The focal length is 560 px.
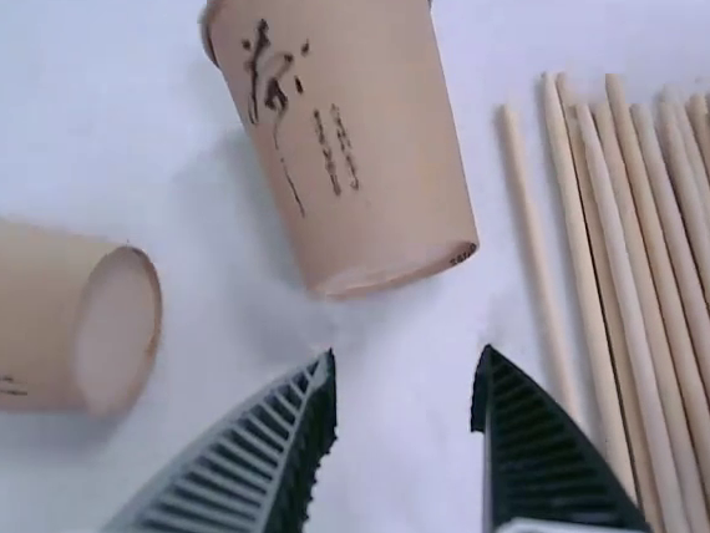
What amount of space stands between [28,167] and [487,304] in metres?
0.203

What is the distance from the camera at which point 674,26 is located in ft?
0.658

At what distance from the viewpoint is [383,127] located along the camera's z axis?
0.152 m

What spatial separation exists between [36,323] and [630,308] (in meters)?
0.175

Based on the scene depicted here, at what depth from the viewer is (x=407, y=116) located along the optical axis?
15.6 cm

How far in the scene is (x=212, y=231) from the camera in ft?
0.719

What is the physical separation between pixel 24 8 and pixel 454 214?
0.814 ft

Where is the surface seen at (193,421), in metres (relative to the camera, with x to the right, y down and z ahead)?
(-0.056, 0.054, 0.199)

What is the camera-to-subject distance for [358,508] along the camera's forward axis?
0.178 metres

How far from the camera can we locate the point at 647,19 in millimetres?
204

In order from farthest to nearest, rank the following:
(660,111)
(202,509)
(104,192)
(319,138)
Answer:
(104,192)
(660,111)
(319,138)
(202,509)

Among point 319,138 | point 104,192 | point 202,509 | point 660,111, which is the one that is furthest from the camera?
point 104,192

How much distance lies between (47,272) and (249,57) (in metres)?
0.084

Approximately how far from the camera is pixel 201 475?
92 millimetres

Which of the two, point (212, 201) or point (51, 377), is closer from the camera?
point (51, 377)

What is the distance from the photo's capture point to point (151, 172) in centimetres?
23.3

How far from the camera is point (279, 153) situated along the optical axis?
160 millimetres

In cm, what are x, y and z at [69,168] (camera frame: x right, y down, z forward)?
(-12.1, -4.2, 24.2)

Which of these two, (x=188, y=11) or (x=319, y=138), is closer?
(x=319, y=138)

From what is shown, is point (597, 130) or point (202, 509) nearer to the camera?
point (202, 509)

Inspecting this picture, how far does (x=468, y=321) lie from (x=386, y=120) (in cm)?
7.4

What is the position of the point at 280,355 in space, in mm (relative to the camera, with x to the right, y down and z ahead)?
(-26, 31, 199)

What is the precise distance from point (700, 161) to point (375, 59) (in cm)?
11.5
